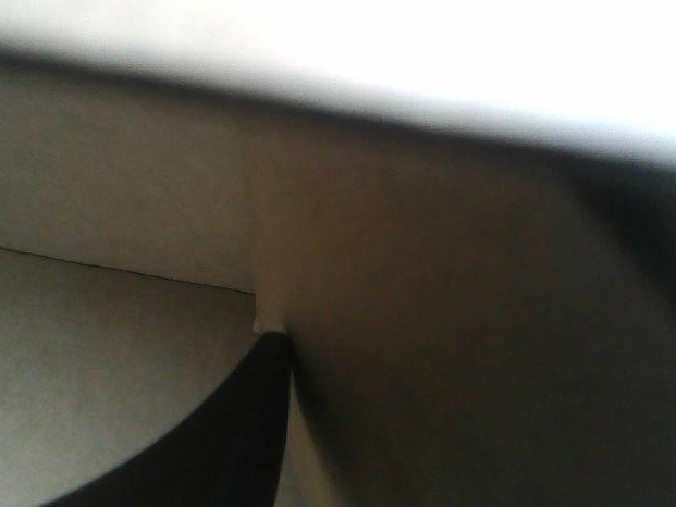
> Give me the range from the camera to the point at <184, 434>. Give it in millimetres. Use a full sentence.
Seen from the camera, the point at <184, 434> lies at a depth of 79 millimetres.
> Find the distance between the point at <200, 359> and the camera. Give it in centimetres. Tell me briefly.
The point at <200, 359> sits 21.1 centimetres from the camera.
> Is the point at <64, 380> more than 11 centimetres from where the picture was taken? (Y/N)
Y.
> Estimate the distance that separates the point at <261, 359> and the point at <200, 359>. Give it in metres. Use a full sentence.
A straight line from the point at <261, 359> to the point at <200, 359> would be 0.116 metres long.
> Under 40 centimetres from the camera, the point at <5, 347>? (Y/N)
Y.
